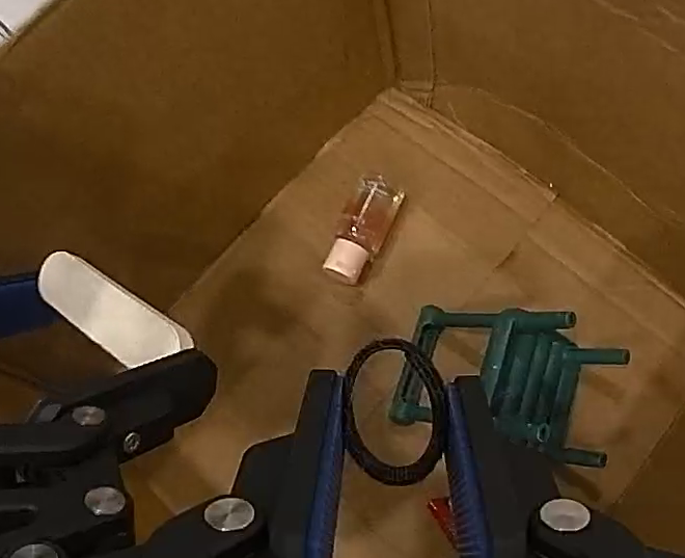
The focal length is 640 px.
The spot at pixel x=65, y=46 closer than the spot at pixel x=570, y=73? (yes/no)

yes

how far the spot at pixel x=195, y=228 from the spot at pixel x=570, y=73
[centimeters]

21.1 centimetres

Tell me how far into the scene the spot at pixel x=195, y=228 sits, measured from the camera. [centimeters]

34.4 centimetres

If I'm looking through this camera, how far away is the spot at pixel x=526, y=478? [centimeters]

8.8 centimetres

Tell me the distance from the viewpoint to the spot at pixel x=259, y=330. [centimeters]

36.1 centimetres

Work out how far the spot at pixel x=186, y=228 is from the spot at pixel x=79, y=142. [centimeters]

10.2 centimetres

